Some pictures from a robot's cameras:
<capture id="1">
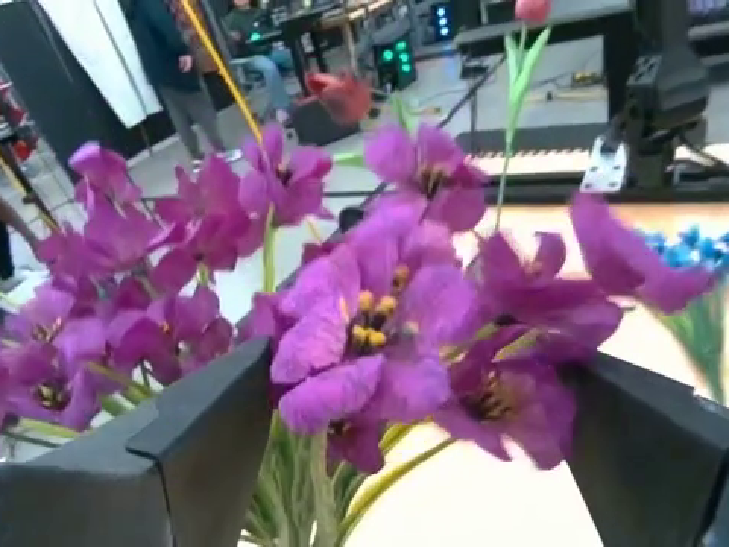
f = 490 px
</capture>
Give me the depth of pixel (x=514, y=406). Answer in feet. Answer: Approximately 0.3 ft.
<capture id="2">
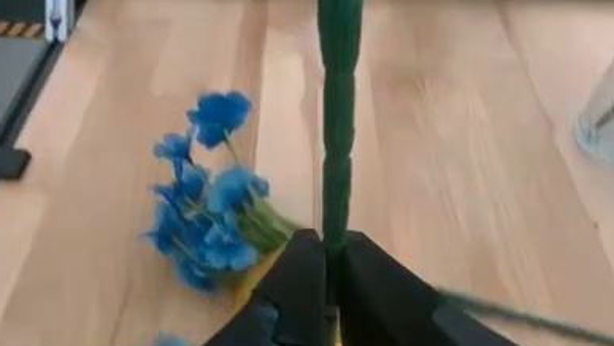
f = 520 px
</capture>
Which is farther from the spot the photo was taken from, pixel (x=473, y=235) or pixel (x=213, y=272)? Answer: Pixel (x=473, y=235).
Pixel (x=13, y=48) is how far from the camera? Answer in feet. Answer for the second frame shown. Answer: Approximately 5.8 ft.
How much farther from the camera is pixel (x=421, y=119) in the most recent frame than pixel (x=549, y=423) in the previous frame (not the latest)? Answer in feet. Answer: 1.1 ft.
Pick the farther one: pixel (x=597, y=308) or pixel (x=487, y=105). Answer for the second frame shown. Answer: Pixel (x=487, y=105).
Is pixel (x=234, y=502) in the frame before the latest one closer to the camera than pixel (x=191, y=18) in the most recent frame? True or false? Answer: True.
